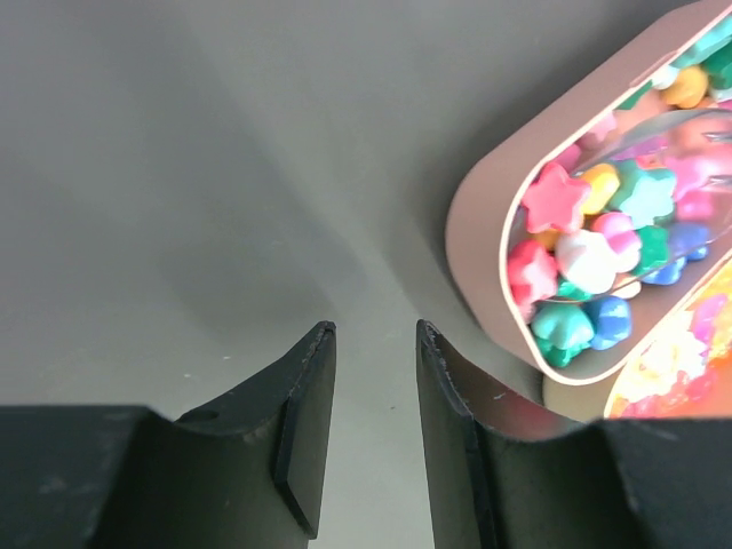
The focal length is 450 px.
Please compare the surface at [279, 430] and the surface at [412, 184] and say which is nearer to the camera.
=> the surface at [279, 430]
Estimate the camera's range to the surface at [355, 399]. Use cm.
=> approximately 19cm
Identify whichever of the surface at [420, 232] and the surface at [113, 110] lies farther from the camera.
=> the surface at [420, 232]
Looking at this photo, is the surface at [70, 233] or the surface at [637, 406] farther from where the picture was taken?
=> the surface at [637, 406]
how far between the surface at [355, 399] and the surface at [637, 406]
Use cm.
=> approximately 16cm
